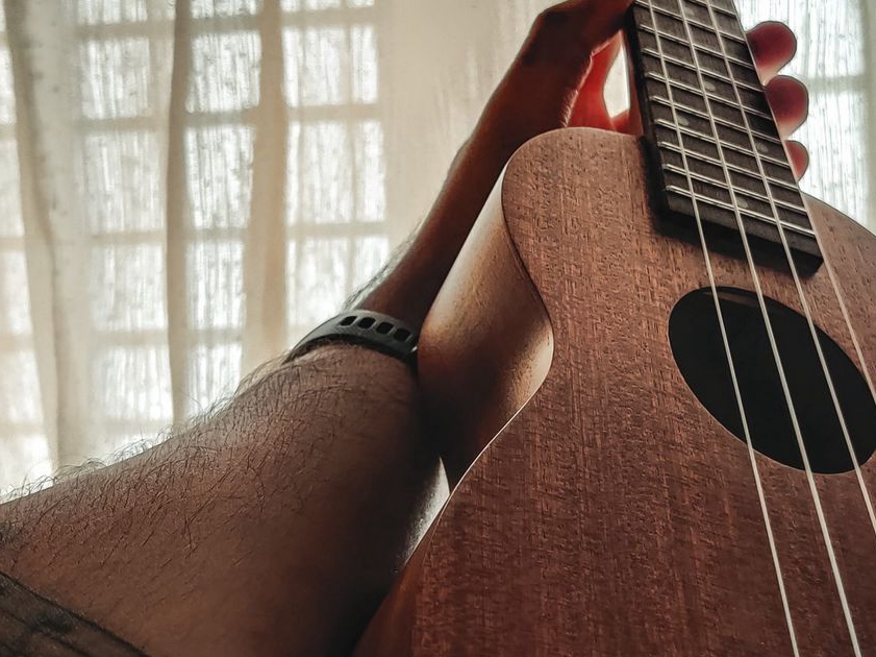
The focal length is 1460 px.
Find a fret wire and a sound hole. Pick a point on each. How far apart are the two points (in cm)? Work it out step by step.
Fret wire: at (745, 212), depth ≈ 39.2 cm
Sound hole: at (767, 381), depth ≈ 35.4 cm
Difference across the image ≈ 4.5 cm
Depth difference = 39.2 - 35.4 = 3.8 cm
Distance = √(difference across the image² + depth difference²) = √(4.5² + 3.8²) = 5.9 cm
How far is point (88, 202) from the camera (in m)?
0.56
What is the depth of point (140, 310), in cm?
54.7
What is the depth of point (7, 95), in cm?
57.4
